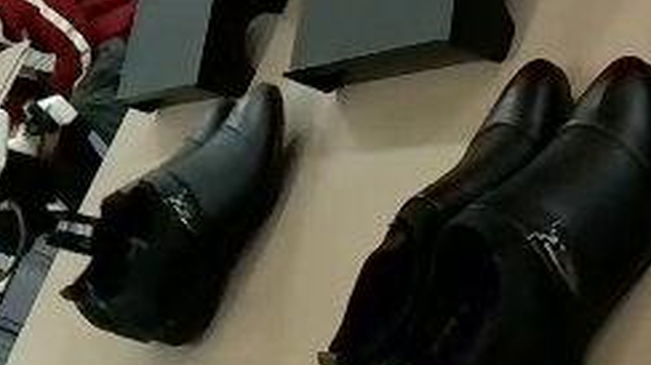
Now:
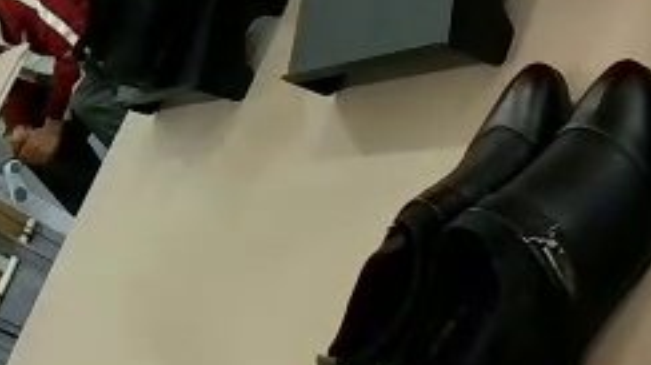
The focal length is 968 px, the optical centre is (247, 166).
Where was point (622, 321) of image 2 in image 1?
[624, 318]
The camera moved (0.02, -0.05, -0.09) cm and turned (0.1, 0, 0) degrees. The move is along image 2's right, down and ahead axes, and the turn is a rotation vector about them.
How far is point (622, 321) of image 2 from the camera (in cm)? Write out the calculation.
Same point in image 1: (624, 318)
Lens distortion: too large to triangulate
Estimated depth ≈ 53.3 cm
